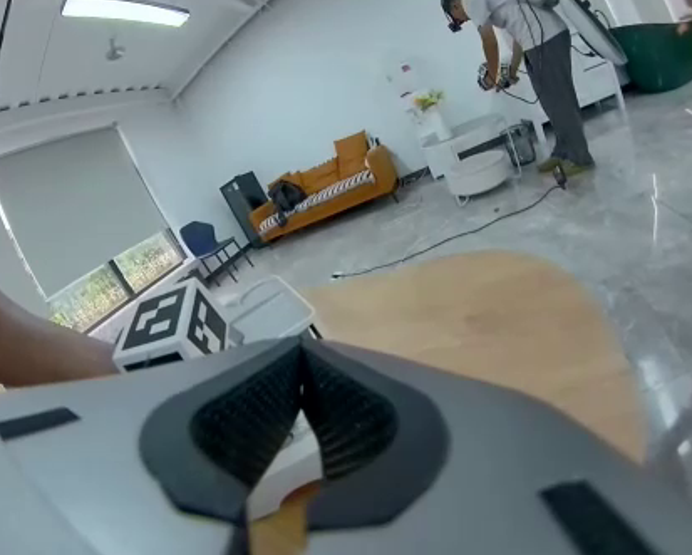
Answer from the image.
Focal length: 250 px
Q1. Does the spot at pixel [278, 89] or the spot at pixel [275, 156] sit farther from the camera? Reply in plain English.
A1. Comparing the spot at pixel [278, 89] with the spot at pixel [275, 156], the object at greater depth is the spot at pixel [275, 156].

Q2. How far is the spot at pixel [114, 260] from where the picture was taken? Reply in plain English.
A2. The distance from the camera to the spot at pixel [114, 260] is 2.23 m.

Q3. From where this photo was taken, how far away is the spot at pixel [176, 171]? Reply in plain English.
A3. The camera sees the spot at pixel [176, 171] at a depth of 2.82 m.

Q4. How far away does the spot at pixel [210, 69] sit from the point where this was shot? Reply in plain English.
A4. The depth of the spot at pixel [210, 69] is 2.34 m.

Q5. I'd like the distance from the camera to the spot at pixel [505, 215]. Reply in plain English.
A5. Measured from the camera, the spot at pixel [505, 215] is 1.30 m away.

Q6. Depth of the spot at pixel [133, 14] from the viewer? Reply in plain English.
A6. The camera is separated from the spot at pixel [133, 14] by 0.79 m.

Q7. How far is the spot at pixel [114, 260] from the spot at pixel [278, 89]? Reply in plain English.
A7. The Euclidean distance from the spot at pixel [114, 260] to the spot at pixel [278, 89] measures 2.89 m.

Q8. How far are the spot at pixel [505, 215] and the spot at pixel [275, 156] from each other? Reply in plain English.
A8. The 3D distance between the spot at pixel [505, 215] and the spot at pixel [275, 156] comes to 2.78 m.

